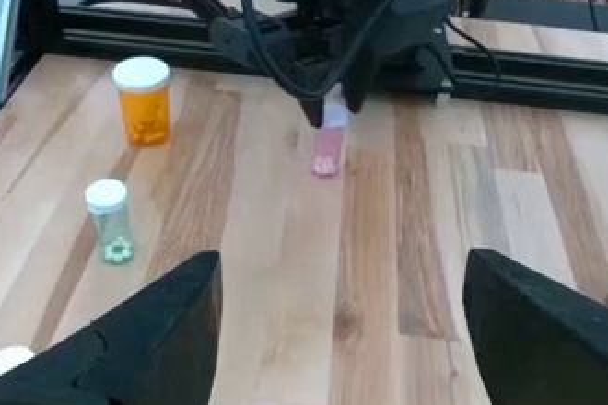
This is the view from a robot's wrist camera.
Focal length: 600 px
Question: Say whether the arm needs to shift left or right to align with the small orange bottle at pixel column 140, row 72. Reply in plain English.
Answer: To line up with the small orange bottle at pixel column 140, row 72, the gripper must shift left.

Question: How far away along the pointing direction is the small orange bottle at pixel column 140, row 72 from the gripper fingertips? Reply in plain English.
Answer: Counting only the direction the gripper points, the small orange bottle at pixel column 140, row 72 is ahead of the jaw tips by 0.396 meters.

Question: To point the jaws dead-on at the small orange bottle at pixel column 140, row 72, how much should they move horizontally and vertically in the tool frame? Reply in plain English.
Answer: To center the small orange bottle at pixel column 140, row 72 on the tool axis, the gripper moves 0.136 meters left and 0.040 meters down.

